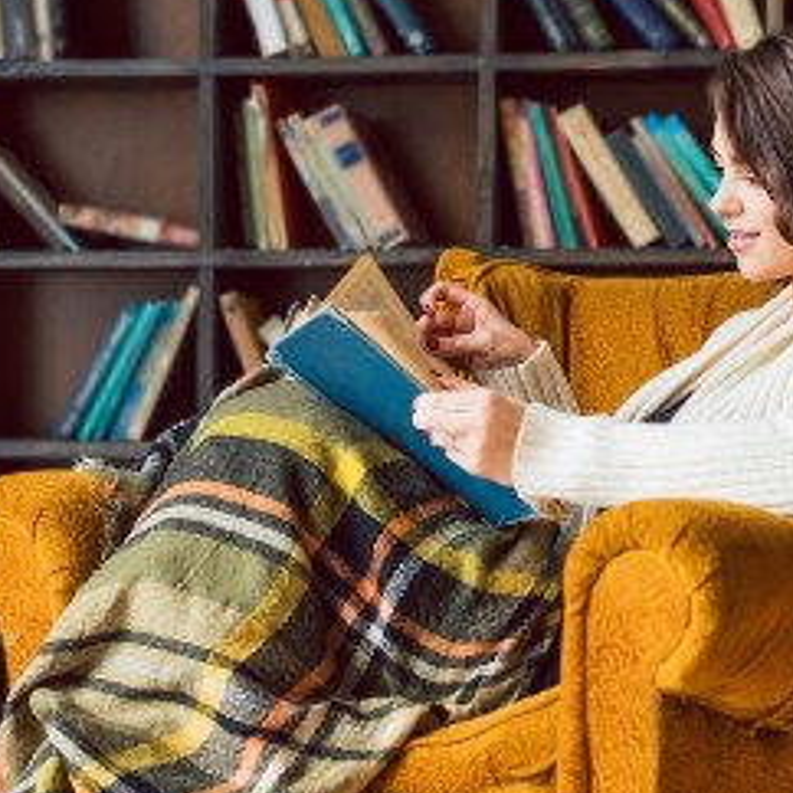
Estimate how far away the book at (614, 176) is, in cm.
343.2
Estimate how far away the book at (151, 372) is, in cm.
351.6
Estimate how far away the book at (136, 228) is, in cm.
354.7
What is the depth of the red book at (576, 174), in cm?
344.7
